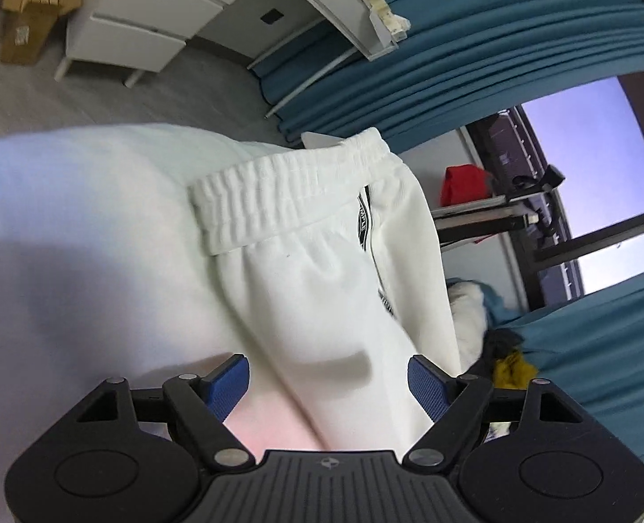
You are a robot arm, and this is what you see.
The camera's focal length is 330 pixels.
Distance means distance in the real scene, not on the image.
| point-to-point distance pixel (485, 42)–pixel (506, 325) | 1.38 m |
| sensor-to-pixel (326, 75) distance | 1.55 m |
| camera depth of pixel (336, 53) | 1.49 m |
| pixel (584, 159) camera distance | 1.33 m |
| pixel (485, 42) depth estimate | 1.24 m |
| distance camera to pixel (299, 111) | 1.66 m |
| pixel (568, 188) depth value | 1.41 m |
